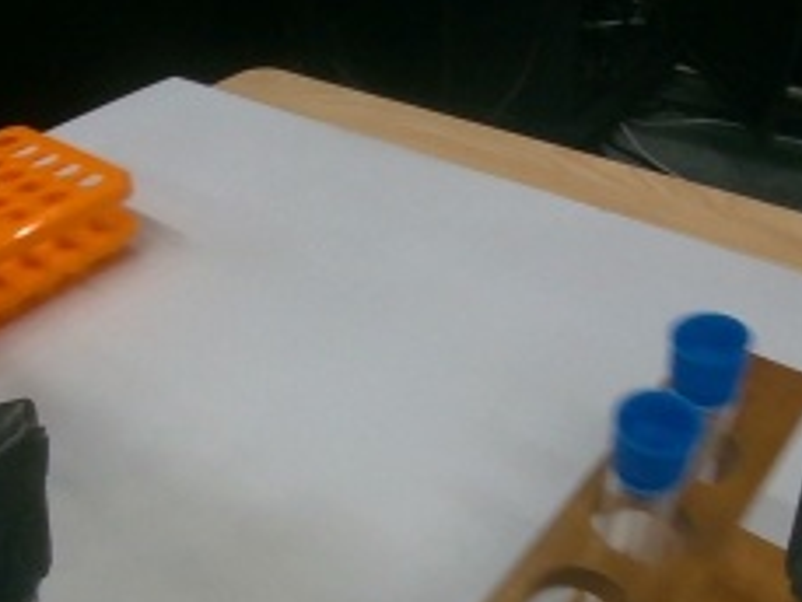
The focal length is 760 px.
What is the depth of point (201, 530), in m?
0.29
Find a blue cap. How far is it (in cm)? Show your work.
Position in the image: (709, 341)
Endpoints: (675, 357), (744, 364)
Apparent size = √((744 - 675)² + (364 - 357)²) = 69 px
Physical size ≈ 1.4 cm
Depth = focal length × physical size / apparent size = 760 × 1.4 / 69 = 15.4 cm
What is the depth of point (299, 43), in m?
1.61
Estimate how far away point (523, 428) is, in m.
0.32
